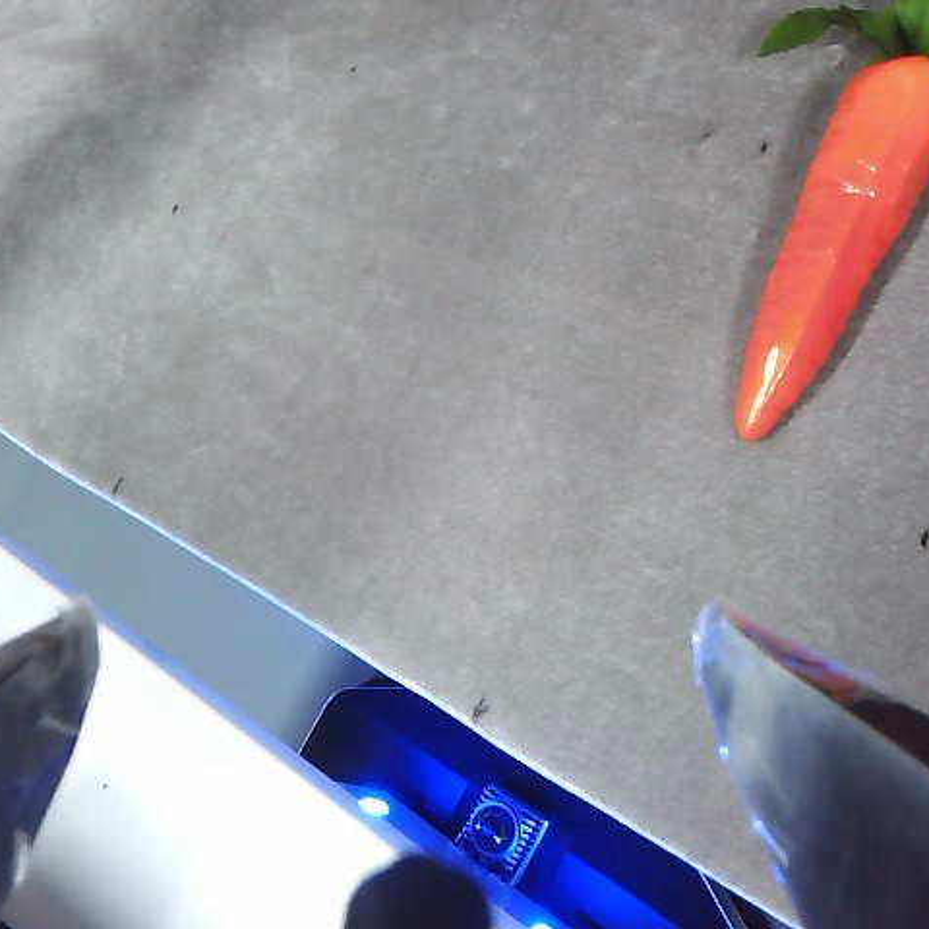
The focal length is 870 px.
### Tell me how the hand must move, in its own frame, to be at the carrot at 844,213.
Right: 149mm, then up: 43mm, then forward: 191mm

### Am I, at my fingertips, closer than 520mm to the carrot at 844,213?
Yes

